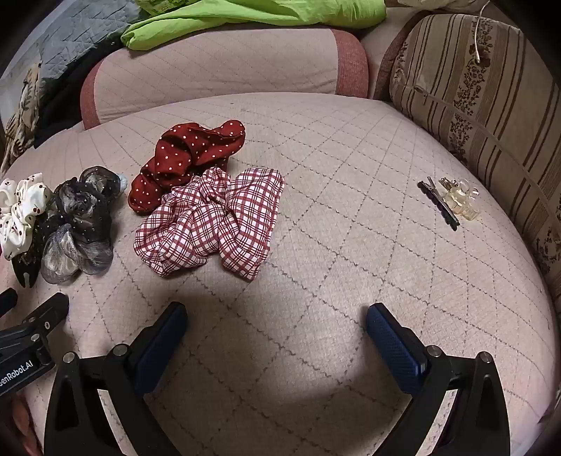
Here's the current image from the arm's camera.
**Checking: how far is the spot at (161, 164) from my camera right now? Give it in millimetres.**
116

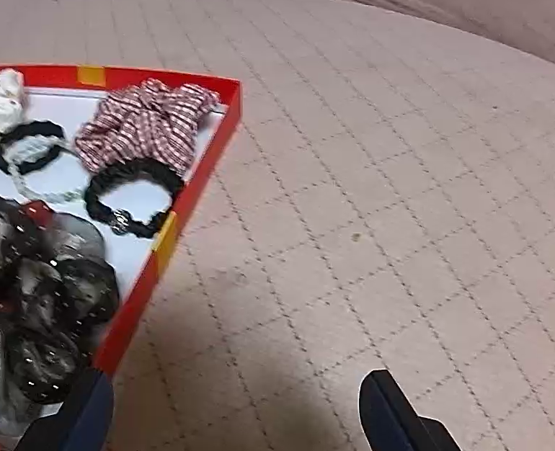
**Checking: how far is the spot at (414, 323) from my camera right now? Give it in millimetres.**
216

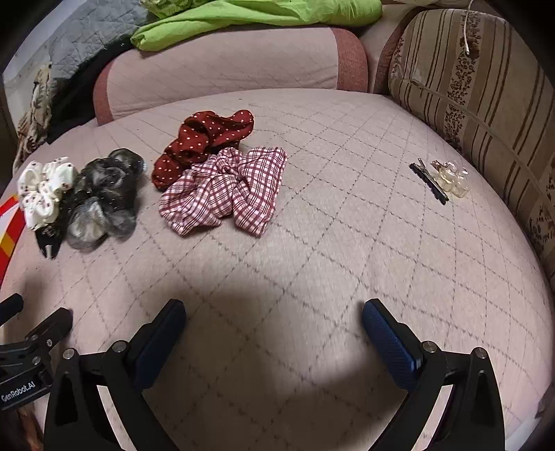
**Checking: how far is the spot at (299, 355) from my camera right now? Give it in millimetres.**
96

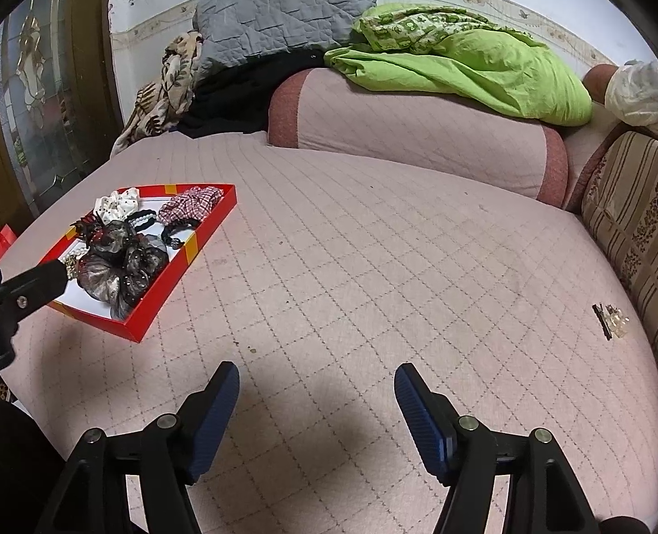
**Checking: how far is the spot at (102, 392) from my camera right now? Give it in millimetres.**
163

